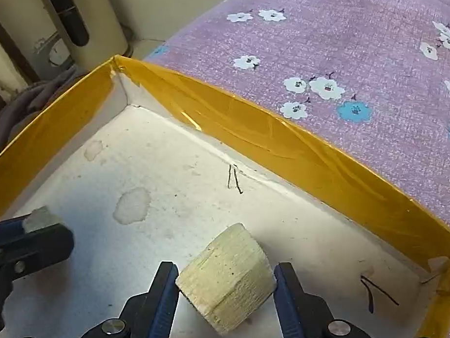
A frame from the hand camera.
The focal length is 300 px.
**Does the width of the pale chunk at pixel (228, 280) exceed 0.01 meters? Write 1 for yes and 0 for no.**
1

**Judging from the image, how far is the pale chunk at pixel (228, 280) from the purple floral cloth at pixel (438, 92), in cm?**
21

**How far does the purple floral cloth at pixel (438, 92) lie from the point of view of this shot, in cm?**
18

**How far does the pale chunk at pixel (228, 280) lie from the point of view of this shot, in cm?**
10

